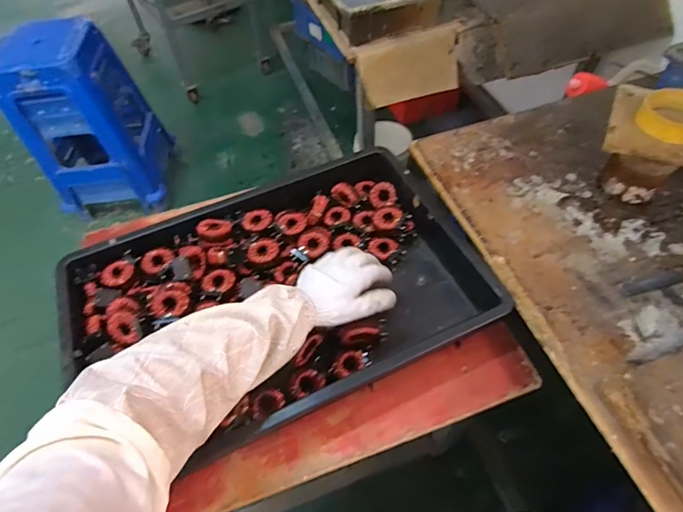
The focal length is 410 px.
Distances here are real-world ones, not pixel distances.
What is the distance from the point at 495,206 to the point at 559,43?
62.9cm

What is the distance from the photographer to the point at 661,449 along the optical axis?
1.332ft

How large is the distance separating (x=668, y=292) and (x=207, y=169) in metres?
1.646

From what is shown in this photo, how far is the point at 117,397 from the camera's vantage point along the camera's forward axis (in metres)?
0.301

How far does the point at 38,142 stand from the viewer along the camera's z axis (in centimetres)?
134.7

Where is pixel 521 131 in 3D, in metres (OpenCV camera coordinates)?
(0.314, -0.216, 0.714)

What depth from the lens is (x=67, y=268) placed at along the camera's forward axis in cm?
60.0

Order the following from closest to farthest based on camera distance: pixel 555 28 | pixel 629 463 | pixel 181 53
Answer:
pixel 629 463 → pixel 555 28 → pixel 181 53

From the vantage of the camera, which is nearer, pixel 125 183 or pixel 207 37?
pixel 125 183

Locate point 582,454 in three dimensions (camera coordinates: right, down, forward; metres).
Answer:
(0.481, 0.396, 0.819)

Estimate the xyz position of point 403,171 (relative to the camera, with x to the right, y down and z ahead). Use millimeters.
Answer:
(105, -143, 692)

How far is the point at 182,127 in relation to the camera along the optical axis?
6.502 feet

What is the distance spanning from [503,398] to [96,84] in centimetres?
144.3

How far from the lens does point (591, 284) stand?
1.766 ft

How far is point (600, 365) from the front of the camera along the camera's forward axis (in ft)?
1.546

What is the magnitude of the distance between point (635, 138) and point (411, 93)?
533 mm

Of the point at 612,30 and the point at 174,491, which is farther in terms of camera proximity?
the point at 612,30

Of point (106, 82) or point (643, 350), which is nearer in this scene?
point (643, 350)

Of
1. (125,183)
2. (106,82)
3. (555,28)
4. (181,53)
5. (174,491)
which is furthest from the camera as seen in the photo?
(181,53)

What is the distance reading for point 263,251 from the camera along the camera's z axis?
630mm

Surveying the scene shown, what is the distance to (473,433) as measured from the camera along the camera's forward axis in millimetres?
1013

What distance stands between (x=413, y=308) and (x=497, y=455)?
1.923 ft

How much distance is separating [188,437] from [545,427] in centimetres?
81.5
